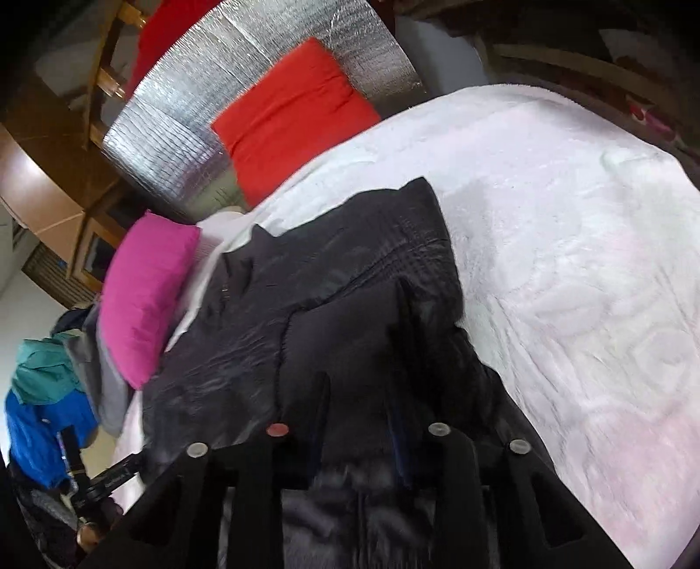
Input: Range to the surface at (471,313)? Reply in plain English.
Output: The surface at (471,313) lies at roughly 16.5 cm from the camera.
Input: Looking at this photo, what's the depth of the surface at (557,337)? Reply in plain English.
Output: The estimated depth of the surface at (557,337) from the camera is 12.5 cm.
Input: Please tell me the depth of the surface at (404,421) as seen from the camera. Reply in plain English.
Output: Along the camera's viewing axis, the surface at (404,421) is 8.3 cm out.
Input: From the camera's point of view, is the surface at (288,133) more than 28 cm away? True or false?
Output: True.
